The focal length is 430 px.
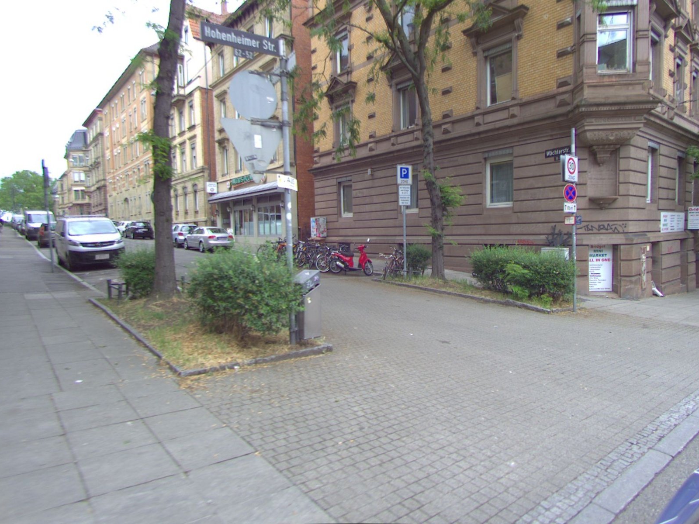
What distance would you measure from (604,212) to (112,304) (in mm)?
13430

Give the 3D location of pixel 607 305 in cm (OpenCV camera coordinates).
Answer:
(667, 108, 1106)

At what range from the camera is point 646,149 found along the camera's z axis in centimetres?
1357

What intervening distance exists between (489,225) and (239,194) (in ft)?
64.7

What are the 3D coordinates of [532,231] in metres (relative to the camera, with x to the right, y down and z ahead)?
(6.19, -1.01, 14.50)

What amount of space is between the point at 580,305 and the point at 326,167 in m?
15.4

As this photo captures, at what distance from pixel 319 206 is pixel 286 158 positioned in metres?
18.6

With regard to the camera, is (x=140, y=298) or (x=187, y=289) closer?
(x=187, y=289)

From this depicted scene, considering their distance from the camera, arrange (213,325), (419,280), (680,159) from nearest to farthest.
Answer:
(213,325) → (419,280) → (680,159)

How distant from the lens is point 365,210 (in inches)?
828

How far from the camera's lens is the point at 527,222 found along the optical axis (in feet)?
47.9

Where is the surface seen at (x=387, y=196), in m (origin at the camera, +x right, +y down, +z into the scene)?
(1.76, -2.90, 19.74)

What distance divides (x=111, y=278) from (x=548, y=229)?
1252 centimetres

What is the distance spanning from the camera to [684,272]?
16.2 metres

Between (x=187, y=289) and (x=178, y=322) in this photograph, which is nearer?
(x=187, y=289)

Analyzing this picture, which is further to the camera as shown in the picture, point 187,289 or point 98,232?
point 98,232

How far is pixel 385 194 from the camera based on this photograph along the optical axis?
65.3 feet

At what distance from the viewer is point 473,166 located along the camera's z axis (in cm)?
1613

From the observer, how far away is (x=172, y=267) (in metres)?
8.20

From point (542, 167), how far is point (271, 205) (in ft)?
74.5

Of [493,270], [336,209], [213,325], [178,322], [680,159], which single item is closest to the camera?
[213,325]

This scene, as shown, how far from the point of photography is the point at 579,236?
1324 centimetres

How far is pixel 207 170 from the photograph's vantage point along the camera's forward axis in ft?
123
